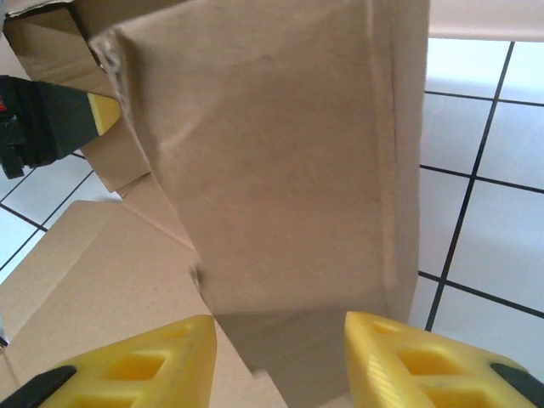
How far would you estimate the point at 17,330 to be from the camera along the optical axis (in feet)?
0.997

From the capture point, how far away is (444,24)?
400 millimetres

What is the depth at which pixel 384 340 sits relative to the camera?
0.237 feet

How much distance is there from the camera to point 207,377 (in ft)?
0.282

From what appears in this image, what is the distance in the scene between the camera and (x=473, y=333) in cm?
21.6

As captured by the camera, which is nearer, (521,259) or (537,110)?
(521,259)

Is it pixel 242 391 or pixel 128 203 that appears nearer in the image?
pixel 242 391

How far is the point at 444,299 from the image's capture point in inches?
9.12

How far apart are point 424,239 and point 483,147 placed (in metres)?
0.110

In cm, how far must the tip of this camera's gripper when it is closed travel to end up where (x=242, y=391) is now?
16.6

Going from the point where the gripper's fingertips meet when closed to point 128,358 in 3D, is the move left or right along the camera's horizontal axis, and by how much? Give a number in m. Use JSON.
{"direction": "left", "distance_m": 0.032}

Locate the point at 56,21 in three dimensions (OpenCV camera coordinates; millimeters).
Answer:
(-155, -134, 240)

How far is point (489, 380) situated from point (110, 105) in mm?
316

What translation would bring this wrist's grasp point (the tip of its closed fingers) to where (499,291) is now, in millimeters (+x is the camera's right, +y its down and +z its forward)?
(153, 23, 133)

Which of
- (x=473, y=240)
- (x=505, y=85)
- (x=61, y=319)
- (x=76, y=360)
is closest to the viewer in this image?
(x=76, y=360)

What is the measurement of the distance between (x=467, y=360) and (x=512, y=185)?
0.260 meters

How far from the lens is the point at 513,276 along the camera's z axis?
22.9cm

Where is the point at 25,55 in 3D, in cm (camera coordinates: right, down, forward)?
(-17.9, -11.1, 24.2)

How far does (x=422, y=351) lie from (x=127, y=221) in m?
0.328

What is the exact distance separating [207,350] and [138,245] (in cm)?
26.4

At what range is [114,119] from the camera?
297mm

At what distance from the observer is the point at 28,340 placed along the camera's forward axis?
295 millimetres

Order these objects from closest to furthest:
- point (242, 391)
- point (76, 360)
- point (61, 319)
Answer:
point (76, 360)
point (242, 391)
point (61, 319)

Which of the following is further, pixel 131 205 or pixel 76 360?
pixel 131 205

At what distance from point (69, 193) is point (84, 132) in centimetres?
16.1

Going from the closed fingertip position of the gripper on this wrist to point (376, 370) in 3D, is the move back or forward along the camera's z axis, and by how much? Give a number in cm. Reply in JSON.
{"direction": "back", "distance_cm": 2.8}

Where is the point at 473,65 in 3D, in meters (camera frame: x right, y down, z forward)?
(0.215, -0.153, 0.356)
